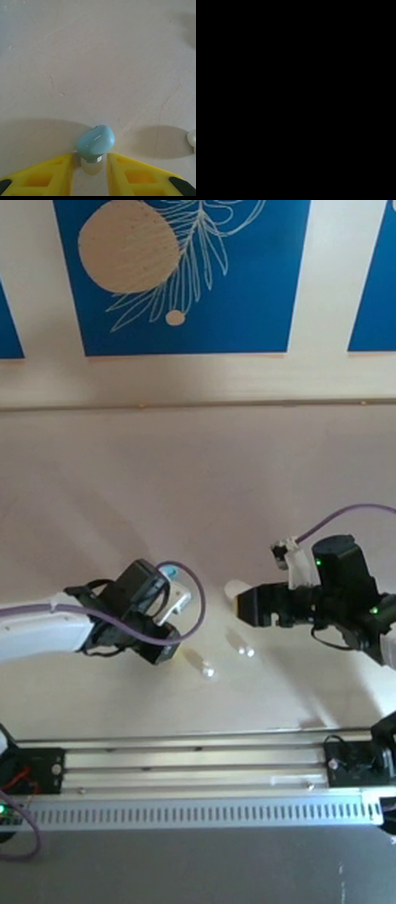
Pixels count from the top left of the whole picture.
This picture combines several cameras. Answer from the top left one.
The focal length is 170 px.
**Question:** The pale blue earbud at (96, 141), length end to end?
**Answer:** 0.027 m

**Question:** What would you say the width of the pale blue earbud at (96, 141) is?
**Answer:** 0.016 m

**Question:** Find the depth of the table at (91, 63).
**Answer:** 0.095 m

